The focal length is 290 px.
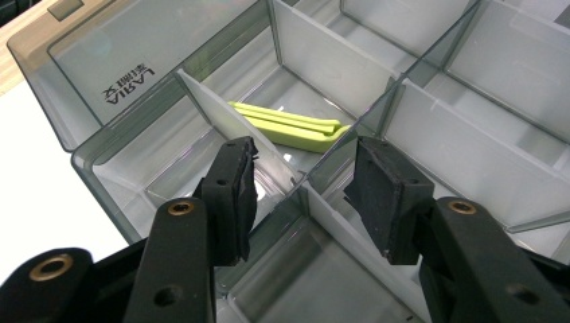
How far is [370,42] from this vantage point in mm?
156

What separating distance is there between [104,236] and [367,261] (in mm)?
115

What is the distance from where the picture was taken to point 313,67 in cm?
13.4

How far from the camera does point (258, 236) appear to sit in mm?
80

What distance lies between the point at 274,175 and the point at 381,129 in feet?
0.171

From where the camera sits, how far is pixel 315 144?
12.5cm

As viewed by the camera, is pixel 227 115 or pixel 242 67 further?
pixel 242 67

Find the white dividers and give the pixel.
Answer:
(222,124)

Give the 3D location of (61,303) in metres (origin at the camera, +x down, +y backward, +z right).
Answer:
(0.021, -0.042, -0.033)

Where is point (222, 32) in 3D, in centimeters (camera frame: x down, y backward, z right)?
(-5.0, -11.3, -2.4)

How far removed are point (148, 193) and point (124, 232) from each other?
0.059 m

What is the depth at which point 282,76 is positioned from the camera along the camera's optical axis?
15.3 cm

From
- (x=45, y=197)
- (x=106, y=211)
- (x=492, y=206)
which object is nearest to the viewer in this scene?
(x=106, y=211)

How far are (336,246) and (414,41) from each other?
0.107 meters

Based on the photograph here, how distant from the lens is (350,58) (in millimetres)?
109

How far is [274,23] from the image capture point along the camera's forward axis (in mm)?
128

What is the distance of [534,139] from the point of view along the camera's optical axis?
0.127 m

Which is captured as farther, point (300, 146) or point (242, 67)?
point (242, 67)

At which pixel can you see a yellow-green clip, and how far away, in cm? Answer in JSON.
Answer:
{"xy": [289, 124], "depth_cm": 12.6}
